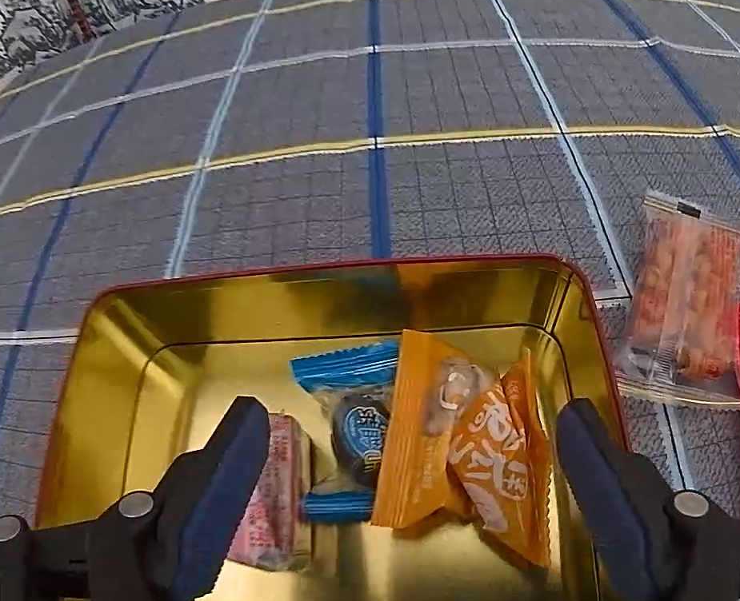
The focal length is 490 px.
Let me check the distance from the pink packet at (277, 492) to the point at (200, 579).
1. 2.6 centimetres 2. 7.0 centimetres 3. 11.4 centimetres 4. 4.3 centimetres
2.
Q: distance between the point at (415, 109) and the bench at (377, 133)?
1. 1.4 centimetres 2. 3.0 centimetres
2.
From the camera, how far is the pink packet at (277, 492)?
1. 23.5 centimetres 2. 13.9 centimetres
2.
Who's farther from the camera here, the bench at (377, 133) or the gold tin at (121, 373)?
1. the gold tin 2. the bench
2.
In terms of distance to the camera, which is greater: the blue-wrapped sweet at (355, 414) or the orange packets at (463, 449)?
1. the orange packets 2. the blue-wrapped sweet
2.
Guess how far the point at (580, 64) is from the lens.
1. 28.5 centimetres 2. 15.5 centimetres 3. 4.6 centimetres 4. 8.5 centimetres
1.
